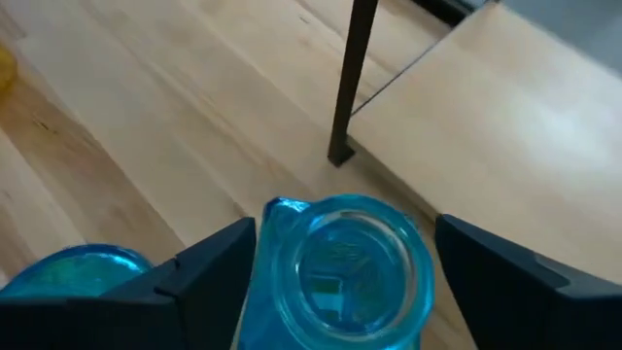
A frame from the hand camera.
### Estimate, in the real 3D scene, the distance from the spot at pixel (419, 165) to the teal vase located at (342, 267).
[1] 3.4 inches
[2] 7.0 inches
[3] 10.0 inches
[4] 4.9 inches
4

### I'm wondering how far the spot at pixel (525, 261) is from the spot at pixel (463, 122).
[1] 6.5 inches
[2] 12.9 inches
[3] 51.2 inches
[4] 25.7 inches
1

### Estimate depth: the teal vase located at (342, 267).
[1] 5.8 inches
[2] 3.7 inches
2

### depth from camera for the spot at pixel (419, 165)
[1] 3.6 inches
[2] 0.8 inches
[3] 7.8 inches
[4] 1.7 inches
3

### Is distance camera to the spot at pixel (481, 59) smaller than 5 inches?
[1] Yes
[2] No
2

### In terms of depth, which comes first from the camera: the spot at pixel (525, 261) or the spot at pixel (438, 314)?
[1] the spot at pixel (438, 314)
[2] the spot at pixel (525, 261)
2

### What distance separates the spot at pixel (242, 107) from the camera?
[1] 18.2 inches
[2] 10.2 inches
2

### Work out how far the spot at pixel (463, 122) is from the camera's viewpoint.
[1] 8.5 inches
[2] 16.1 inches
1

